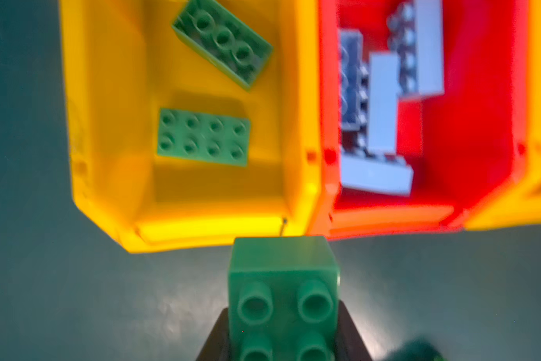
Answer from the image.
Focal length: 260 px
The depth of the green brick located at [220, 37] relative to the green lego located at [282, 270], from the camera's perspective: farther.
The green lego located at [282, 270] is the target; the vertical direction the green brick located at [220, 37] needs to travel in the image is down.
